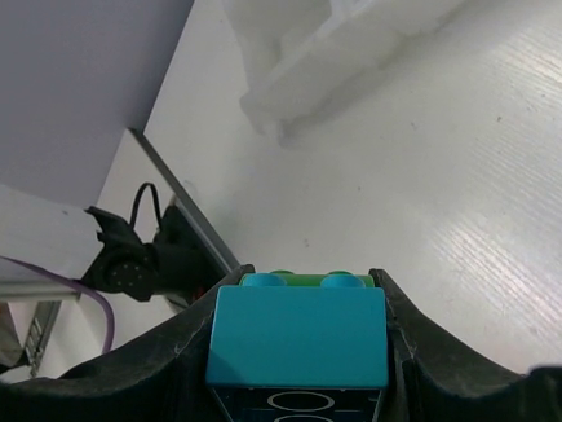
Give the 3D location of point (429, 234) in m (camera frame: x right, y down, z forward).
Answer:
(0.121, 0.019, 0.403)

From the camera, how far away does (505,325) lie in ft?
1.142

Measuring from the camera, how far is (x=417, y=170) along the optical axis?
0.416m

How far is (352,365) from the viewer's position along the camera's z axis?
3.40 inches

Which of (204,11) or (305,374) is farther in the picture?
(204,11)

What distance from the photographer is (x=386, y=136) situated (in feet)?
1.459

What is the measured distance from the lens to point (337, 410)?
0.313 feet

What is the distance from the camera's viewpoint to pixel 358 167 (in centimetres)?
46.6

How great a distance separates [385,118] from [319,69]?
0.238ft

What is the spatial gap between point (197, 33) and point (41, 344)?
683mm

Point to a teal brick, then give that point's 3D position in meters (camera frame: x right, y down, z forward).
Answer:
(297,347), at (0.003, 0.024, 0.089)

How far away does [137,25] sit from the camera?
2.444 feet

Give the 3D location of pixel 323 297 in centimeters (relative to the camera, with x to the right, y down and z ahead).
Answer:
(0.8, 1.6, 9.4)

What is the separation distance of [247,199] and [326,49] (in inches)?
8.75

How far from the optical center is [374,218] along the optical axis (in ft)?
1.467

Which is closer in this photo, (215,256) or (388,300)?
(388,300)

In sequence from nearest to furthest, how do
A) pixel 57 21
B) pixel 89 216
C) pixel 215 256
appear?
pixel 89 216 → pixel 215 256 → pixel 57 21

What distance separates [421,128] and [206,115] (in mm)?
335
